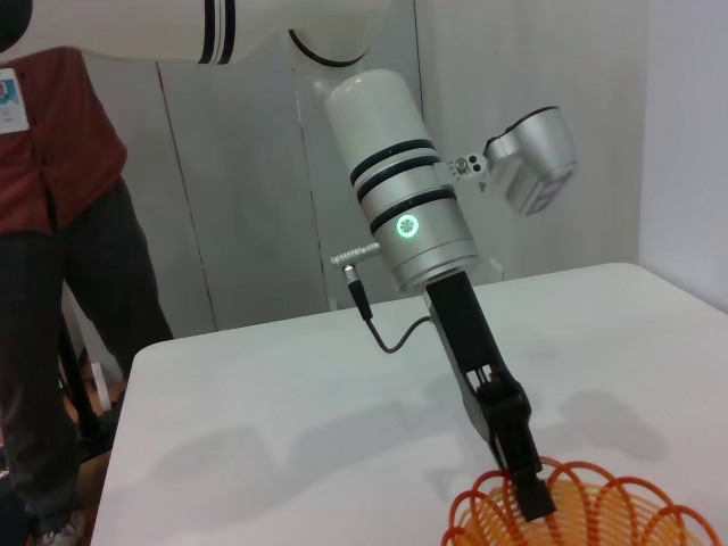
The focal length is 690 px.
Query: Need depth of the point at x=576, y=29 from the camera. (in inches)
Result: 42.9 inches
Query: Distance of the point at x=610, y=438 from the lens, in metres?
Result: 0.540 metres
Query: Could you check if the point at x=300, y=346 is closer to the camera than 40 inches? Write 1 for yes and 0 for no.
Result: 1
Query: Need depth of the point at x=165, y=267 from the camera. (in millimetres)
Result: 1948 millimetres
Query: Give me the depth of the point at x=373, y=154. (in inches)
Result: 16.1 inches
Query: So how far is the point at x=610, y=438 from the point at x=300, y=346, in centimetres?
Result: 32.2 centimetres
